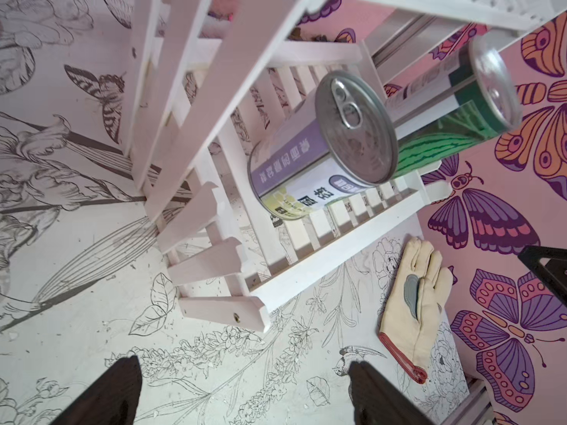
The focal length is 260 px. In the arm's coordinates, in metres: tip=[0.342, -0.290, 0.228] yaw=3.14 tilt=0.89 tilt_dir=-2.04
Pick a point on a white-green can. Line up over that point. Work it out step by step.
White-green can: at (299, 177)
Where the gripper would land: (148, 332)
Gap right in the picture ≈ 0.056 m
Gap up in the picture ≈ 0.100 m
Picture right, in the arm's axes = (cos(yaw), sin(yaw)) = (cos(3.14), sin(3.14)) = (-1.000, 0.002)
Picture up, in the arm's axes = (-sin(yaw), cos(yaw)) = (-0.002, -1.000)
Move = gap right × picture right + gap up × picture up = 0.056 × (-1.000, 0.002) + 0.100 × (-0.002, -1.000) = (-0.056, -0.100) m
New position = tip + move = (0.342, -0.290) + (-0.056, -0.100) = (0.286, -0.390) m
Distance to move = √((-0.056)² + (-0.100)²) = 0.115 m
Lined up to begin with (within 0.02 m)? 0.115 ≥ 0.02, so no
